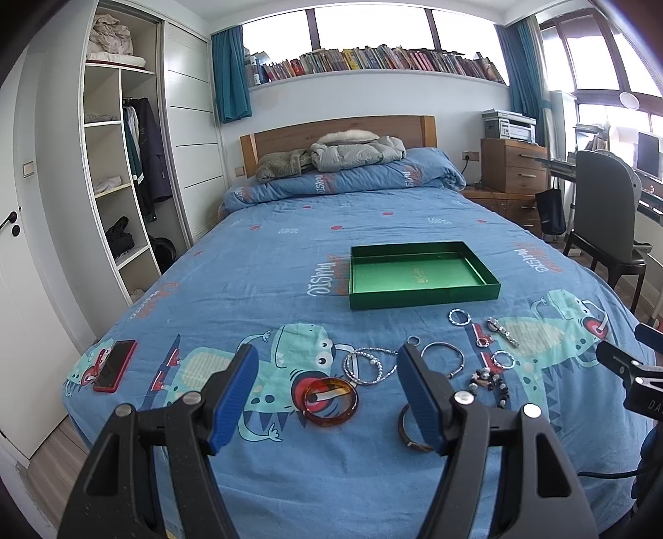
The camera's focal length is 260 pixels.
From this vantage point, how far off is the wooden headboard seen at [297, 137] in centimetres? 176.7 cm
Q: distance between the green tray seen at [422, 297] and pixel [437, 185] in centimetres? 131.1 cm
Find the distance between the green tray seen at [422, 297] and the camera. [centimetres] 43.7 cm
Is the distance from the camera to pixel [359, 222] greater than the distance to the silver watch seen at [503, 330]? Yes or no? yes
